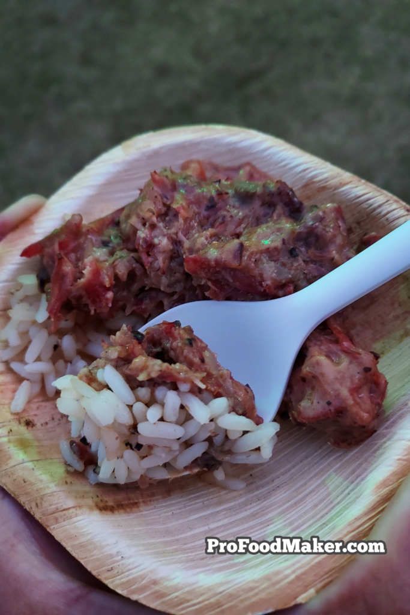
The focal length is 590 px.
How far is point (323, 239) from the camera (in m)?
0.150
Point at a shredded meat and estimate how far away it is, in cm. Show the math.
Pixel: (215, 263)
Edges: (73, 216), (385, 381)
Size in the image = √((385 − 73)² + (381 − 216)²) = 353 px
Real size ≈ 9.0 cm
Depth = focal length × real size / size in the image = 590 × 9.0 / 353 = 15.0 cm
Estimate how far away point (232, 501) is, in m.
0.144
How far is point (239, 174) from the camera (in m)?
0.166
